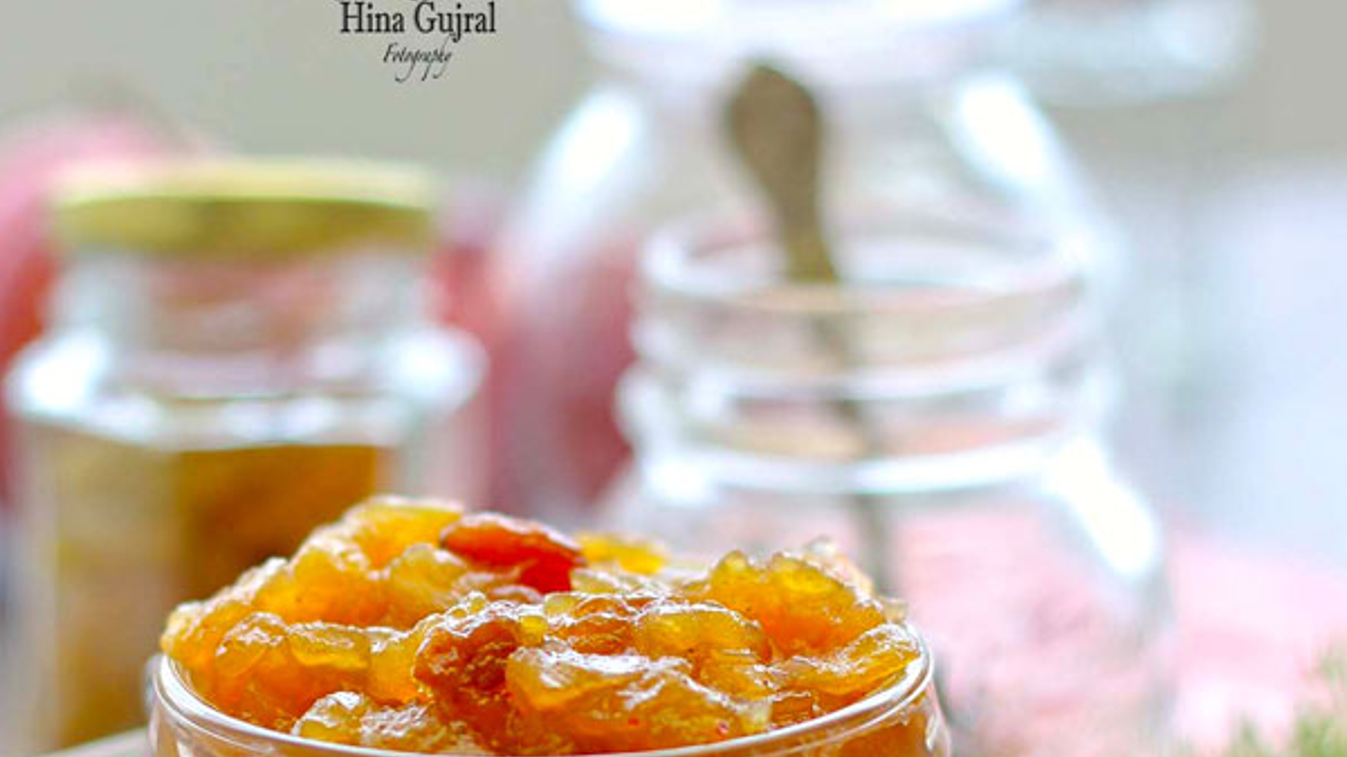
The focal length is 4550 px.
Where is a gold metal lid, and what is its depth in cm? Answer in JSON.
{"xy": [243, 205], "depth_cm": 69.8}
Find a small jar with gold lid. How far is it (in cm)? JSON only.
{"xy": [212, 403], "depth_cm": 69.7}
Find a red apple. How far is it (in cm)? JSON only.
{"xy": [5, 268], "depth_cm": 79.0}
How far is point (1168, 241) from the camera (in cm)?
96.0
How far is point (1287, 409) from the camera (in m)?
0.911
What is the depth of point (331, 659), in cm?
49.8
